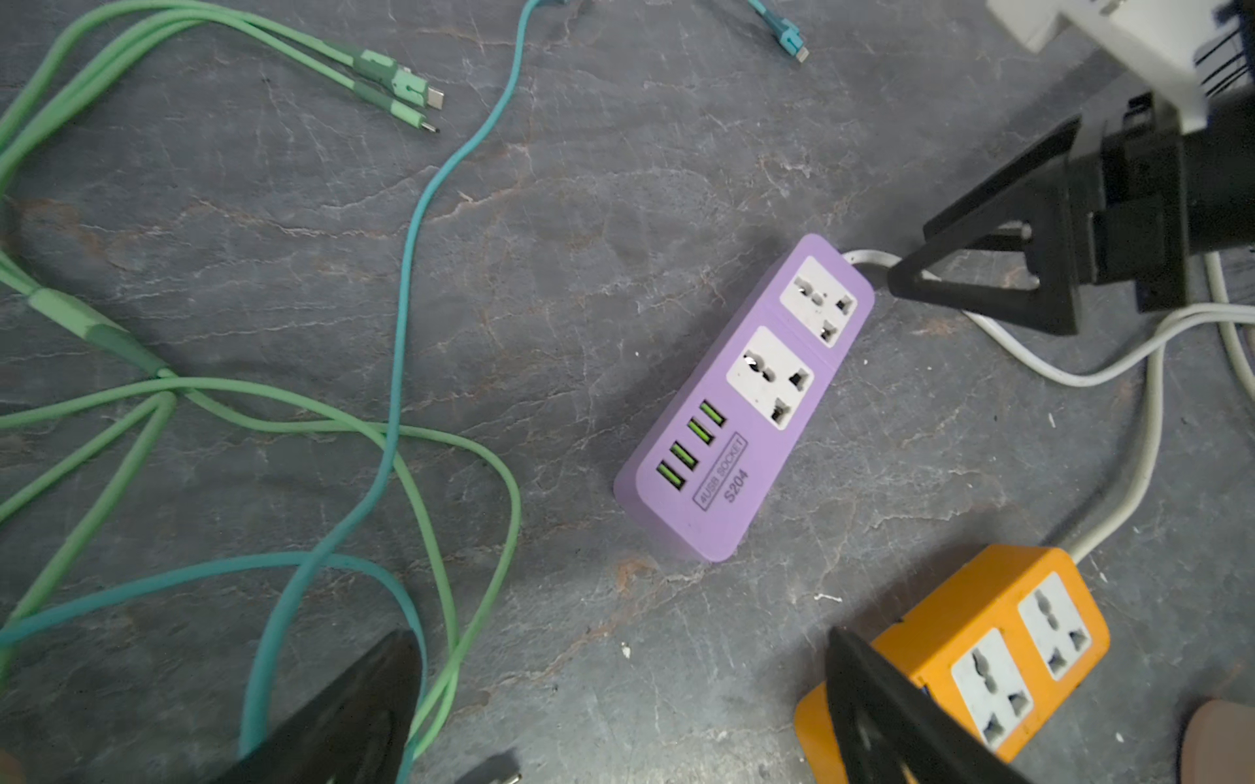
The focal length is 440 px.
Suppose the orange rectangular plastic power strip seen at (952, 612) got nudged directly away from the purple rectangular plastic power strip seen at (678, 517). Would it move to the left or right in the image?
right

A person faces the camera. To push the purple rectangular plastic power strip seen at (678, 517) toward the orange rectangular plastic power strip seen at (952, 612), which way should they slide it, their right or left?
left

